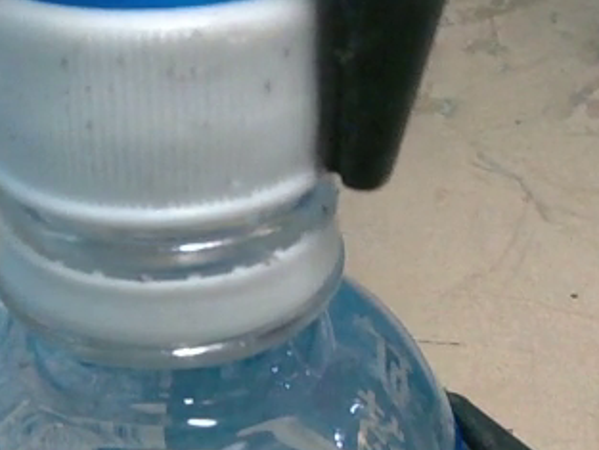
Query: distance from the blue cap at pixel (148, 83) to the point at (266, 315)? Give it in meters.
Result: 0.021
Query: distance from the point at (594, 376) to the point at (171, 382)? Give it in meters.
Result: 0.246
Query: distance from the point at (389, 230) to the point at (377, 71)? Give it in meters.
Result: 0.321
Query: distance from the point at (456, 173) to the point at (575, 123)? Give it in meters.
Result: 0.067
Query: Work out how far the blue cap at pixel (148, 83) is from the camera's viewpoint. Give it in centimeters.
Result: 4.7
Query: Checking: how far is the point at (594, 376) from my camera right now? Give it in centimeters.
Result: 27.9
